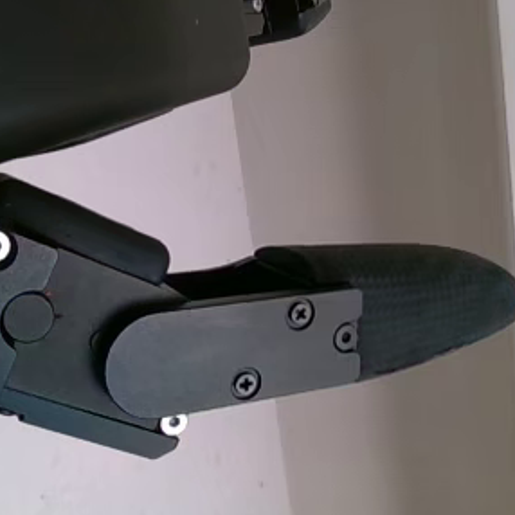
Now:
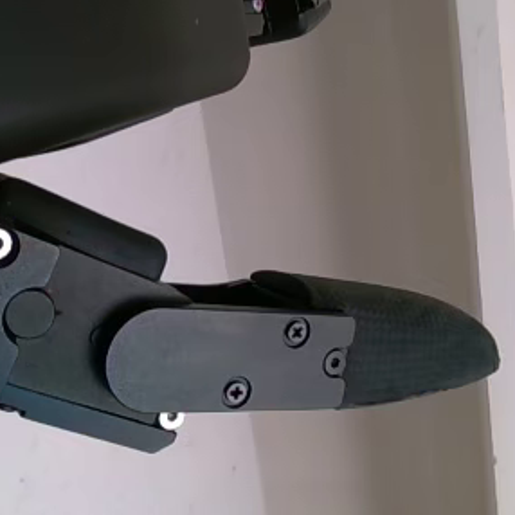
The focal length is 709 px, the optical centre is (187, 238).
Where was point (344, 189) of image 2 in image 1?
[379, 201]
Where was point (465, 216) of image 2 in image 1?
[504, 231]
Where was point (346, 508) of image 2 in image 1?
out of view
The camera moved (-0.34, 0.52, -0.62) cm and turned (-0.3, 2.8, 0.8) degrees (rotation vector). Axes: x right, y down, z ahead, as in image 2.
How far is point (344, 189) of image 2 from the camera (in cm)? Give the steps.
Match in image 1: (379, 201)
Lens distortion: small
With the camera's turn undone = (379, 201) rotated by (0.3, -2.8, -0.8) degrees = (342, 195)
Parallax in y = 195 − 189 = 6 px, too small to triangulate
Depth by eye ≈ 52.5 cm
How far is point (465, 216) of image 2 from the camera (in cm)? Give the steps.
Match in image 1: (504, 231)
Lens distortion: small
With the camera's turn undone = (504, 231) rotated by (0.3, -2.8, -0.8) degrees = (463, 223)
Parallax in y = 223 − 216 = 7 px, too small to triangulate
Depth by eye ≈ 49.8 cm
